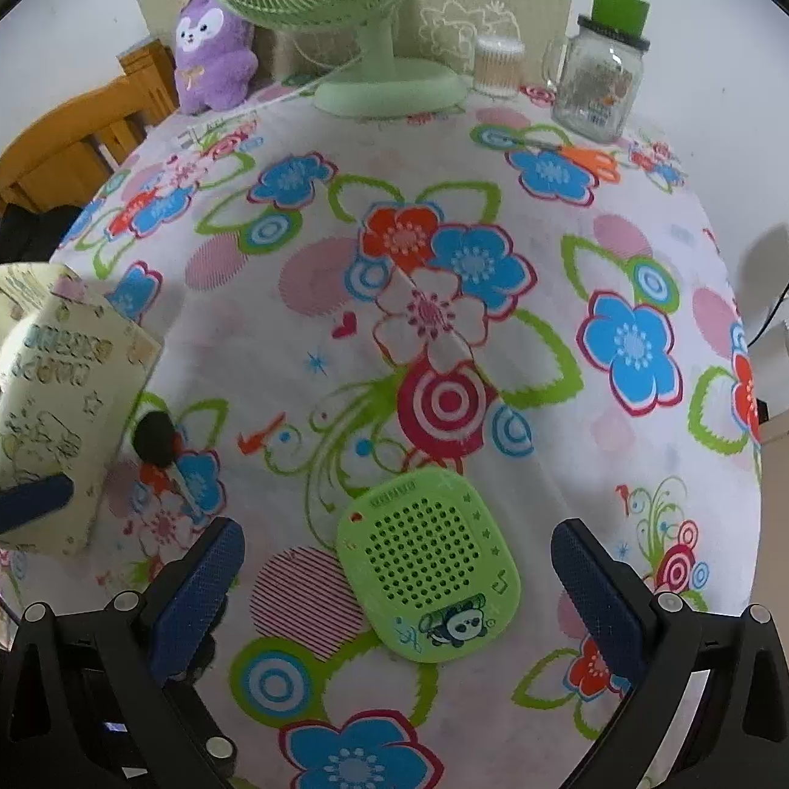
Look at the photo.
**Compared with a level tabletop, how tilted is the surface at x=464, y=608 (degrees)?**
About 1°

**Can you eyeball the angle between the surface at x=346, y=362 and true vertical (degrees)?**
About 90°

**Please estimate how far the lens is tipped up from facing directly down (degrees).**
About 21°

